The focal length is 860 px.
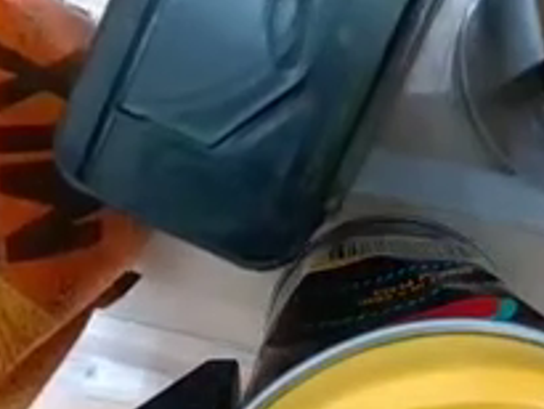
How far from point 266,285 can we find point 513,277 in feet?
0.170

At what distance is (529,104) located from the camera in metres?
0.103

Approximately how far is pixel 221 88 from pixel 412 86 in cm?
8.8

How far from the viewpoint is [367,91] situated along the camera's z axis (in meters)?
0.094

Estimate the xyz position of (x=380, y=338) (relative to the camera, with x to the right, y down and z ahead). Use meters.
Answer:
(0.009, 0.011, 0.070)

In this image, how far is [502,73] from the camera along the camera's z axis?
116 millimetres

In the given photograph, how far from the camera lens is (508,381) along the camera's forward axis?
6.2cm

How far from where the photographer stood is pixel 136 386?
18.8cm

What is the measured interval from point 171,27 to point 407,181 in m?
0.091

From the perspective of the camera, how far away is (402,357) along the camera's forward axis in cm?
6.6

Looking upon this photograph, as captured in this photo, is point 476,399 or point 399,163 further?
point 399,163

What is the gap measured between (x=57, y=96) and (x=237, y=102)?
49 mm

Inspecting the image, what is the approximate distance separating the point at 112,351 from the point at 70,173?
9.8 cm

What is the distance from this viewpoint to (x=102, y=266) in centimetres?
14.8

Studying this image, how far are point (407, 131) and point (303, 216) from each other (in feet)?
0.278

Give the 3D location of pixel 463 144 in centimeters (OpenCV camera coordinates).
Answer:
(3.9, -1.2, 17.4)

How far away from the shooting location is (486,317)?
0.073 meters

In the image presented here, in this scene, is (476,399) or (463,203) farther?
(463,203)

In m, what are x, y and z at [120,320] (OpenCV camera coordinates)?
(-0.032, 0.025, 0.188)

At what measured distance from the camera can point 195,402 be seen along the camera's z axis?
90mm
